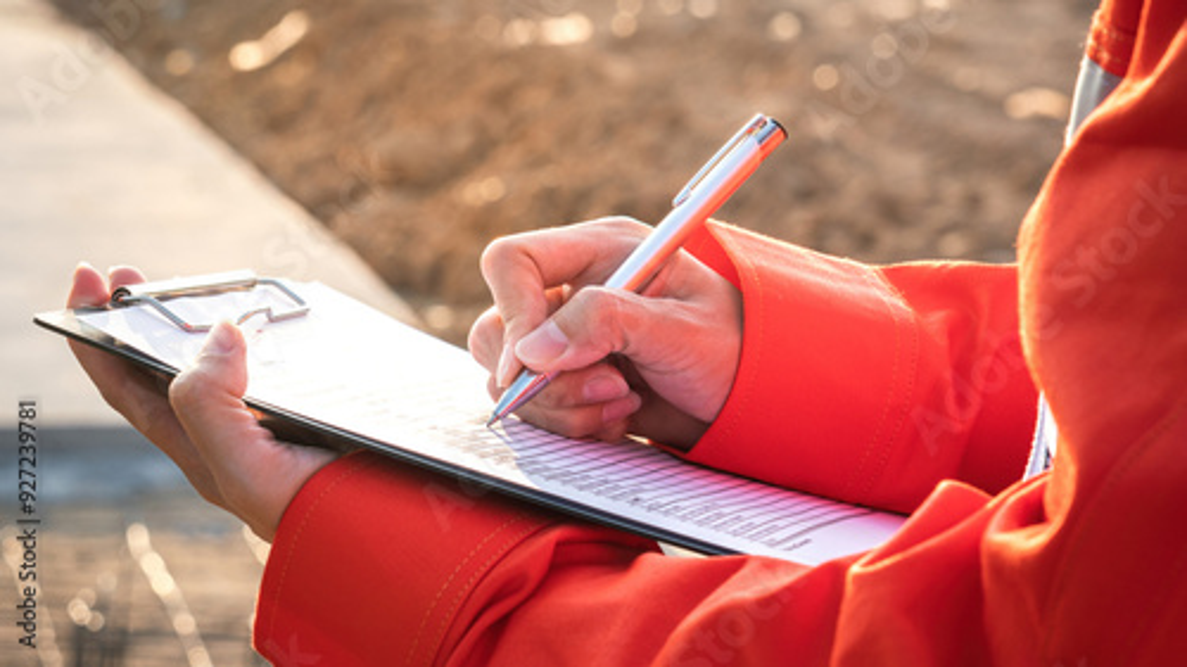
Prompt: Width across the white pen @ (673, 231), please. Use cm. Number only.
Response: 1.0

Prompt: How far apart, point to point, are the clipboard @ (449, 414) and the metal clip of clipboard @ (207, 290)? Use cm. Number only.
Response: 11.7

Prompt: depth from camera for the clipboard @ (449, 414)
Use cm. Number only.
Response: 75.5

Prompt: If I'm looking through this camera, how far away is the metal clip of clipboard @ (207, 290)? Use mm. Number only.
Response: 815

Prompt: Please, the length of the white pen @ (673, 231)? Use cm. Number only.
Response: 14.4

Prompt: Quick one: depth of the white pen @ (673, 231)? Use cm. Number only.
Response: 77.1

